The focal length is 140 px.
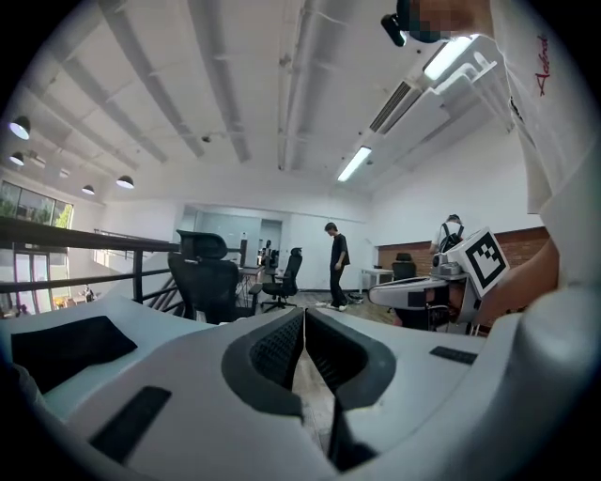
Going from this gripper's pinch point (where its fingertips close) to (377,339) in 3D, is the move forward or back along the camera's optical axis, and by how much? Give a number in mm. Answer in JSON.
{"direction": "back", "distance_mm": 53}

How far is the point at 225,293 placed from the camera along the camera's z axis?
0.784 meters

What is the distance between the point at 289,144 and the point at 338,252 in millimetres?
2612

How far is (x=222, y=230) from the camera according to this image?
4.862m

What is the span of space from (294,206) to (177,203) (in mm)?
3714

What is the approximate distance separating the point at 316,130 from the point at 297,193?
181.3 cm

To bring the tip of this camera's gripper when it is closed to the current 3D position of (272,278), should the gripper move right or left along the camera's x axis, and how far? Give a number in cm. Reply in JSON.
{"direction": "left", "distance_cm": 56.4}

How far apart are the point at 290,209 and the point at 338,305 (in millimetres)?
2748

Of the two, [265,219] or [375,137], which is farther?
[265,219]

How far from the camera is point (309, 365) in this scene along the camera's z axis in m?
1.101

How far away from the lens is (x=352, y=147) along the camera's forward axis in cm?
282.3

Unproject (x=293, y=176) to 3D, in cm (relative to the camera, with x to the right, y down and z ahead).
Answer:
(-25.5, -184.8, 402.5)

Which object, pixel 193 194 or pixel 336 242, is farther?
pixel 193 194

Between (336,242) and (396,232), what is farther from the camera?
(396,232)

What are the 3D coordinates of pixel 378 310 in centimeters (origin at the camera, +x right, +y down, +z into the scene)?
(156.2, 147.8, 248.9)

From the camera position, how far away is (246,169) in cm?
385.0

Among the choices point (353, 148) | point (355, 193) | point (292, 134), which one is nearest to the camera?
point (292, 134)

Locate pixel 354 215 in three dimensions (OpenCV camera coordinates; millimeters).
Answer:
(1616, -688, 4182)

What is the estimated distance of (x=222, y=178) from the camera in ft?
12.203

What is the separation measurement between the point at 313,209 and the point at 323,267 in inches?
65.57

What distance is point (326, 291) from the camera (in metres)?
3.841

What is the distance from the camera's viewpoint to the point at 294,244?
12.884 feet

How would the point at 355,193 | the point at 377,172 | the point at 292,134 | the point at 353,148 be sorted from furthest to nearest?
1. the point at 355,193
2. the point at 377,172
3. the point at 353,148
4. the point at 292,134

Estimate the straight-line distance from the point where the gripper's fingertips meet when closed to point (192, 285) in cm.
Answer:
99.3

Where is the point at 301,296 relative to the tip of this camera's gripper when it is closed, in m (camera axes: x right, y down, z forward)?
(-0.010, 1.386, 3.216)

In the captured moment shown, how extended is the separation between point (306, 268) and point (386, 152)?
3460mm

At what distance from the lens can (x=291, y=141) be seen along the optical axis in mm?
2797
